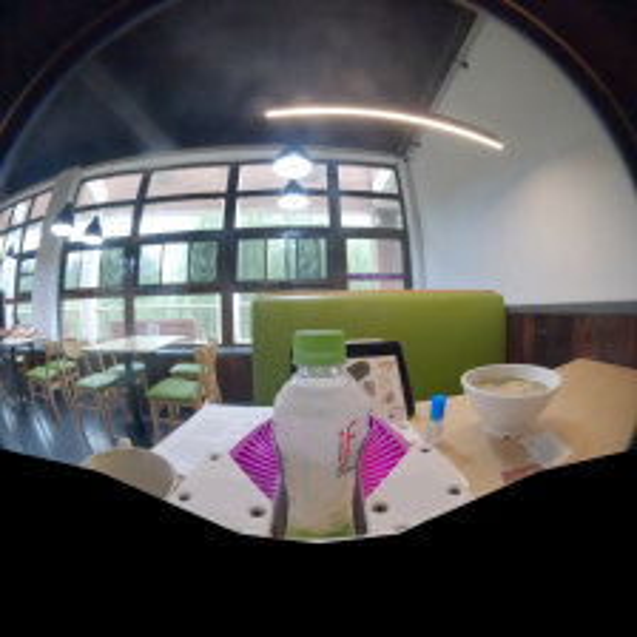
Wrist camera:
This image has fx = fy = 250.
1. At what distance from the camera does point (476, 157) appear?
4.4 feet.
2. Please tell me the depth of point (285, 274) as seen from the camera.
9.6 feet.
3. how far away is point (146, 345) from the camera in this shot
5.1 feet.
